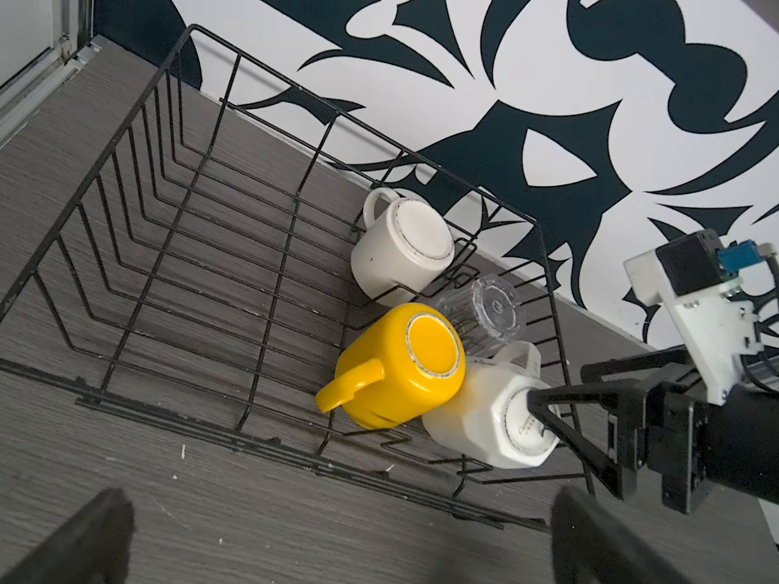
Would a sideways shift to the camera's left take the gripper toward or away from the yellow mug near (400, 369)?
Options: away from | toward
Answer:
away from
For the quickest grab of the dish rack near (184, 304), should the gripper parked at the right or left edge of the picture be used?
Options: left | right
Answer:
left
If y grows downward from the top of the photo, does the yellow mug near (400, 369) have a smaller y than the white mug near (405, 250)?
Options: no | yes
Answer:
no
